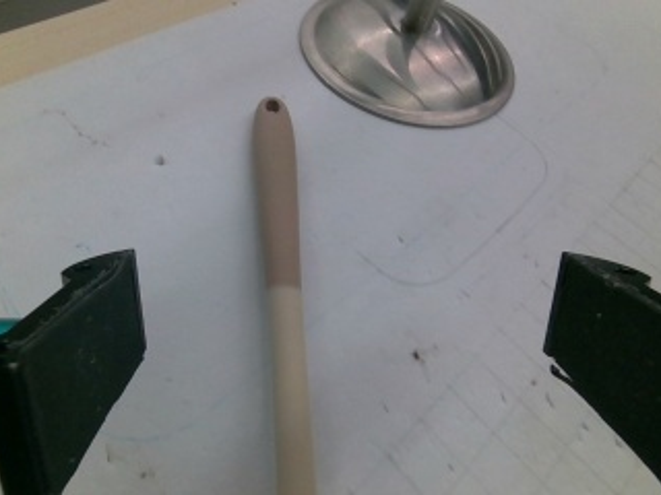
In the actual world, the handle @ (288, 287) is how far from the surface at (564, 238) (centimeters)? 15.4cm
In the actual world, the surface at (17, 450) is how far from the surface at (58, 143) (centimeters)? 20.4cm
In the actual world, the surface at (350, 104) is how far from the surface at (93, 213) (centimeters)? 15.8cm
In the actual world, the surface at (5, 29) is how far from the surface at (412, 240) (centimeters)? 140.8cm
